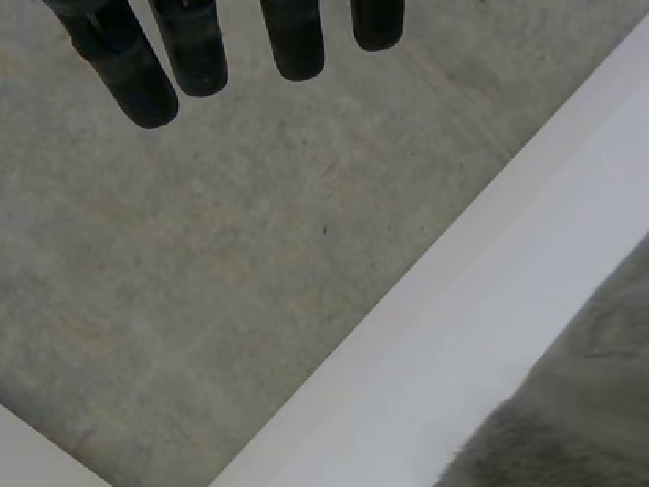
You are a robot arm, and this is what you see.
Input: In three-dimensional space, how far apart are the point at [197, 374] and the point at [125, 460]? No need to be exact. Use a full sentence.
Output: The real-world distance between the point at [197, 374] and the point at [125, 460] is approximately 12 cm.
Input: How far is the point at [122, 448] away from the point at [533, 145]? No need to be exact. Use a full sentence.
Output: The direct distance between the point at [122, 448] and the point at [533, 145] works out to 55 cm.
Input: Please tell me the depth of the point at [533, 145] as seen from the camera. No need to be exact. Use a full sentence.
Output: The z-distance from the camera to the point at [533, 145] is 67 cm.
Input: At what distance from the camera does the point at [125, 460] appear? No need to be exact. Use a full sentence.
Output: The camera is separated from the point at [125, 460] by 68 cm.
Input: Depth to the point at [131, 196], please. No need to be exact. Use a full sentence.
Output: From where the picture was taken, the point at [131, 196] is about 66 cm away.
